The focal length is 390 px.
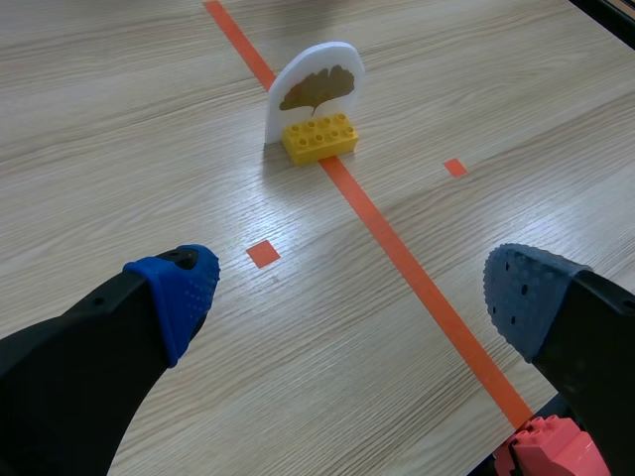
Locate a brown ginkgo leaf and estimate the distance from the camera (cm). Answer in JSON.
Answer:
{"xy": [315, 91], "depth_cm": 33.0}

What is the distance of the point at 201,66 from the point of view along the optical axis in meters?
0.41

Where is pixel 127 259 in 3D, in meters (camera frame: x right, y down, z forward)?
(-0.147, 0.010, 0.295)

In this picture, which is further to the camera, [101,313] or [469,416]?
[469,416]

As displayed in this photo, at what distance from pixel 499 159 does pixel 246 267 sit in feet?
0.96

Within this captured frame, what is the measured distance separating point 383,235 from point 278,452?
0.19 m

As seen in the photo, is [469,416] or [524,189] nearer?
[469,416]

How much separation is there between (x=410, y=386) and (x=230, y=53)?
383mm

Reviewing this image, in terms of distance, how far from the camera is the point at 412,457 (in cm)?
26.0

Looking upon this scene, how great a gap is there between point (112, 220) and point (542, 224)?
1.275 ft

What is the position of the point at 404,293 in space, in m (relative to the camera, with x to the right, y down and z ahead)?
(0.068, 0.039, 0.318)

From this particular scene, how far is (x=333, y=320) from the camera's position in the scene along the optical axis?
29.8 cm

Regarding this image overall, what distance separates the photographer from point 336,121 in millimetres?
368

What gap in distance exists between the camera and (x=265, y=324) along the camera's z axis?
0.944ft

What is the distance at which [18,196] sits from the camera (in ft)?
1.00

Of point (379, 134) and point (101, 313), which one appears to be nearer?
point (101, 313)

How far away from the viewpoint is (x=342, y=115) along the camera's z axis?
0.37 m

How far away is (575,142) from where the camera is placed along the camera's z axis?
1.466ft
